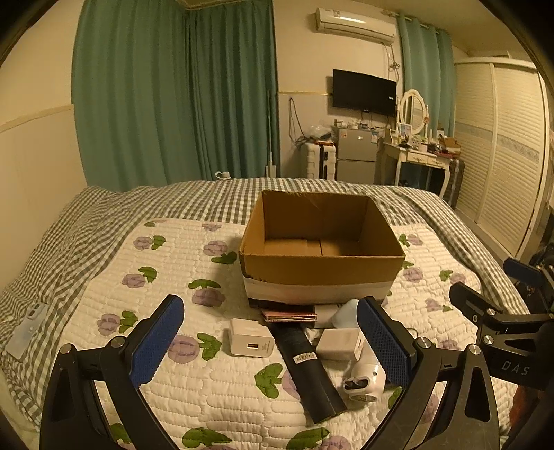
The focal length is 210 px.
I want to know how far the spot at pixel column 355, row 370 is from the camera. 19.1 cm
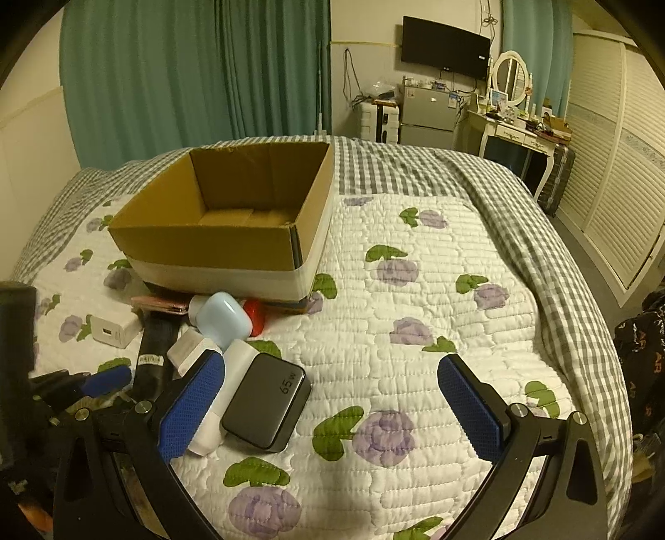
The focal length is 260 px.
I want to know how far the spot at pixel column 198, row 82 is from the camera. 126.2 cm
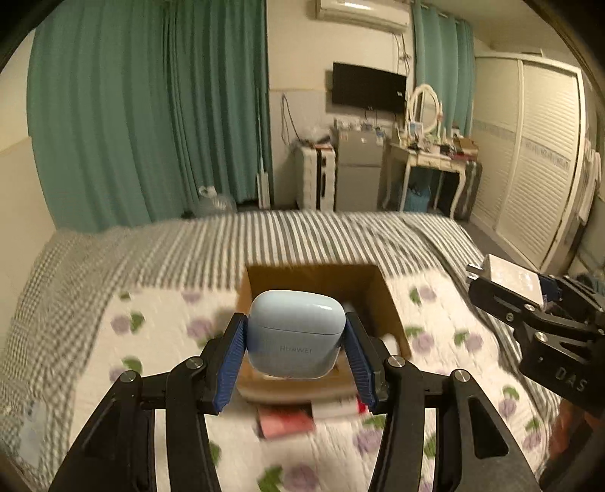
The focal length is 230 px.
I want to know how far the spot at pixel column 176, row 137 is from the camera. 177.6 cm
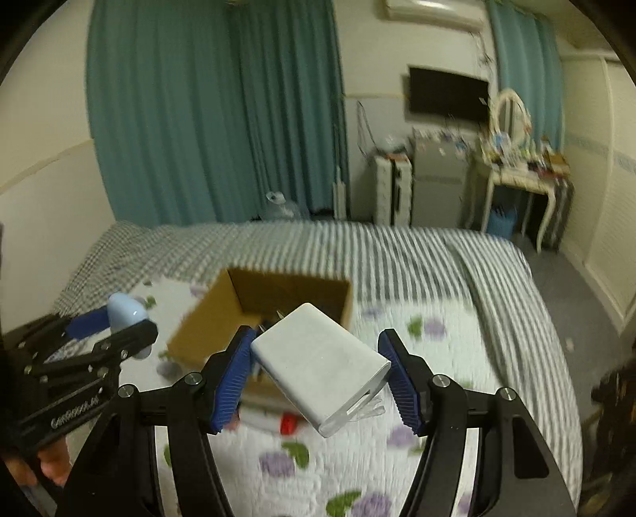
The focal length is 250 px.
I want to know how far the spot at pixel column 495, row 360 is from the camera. 29.9 cm
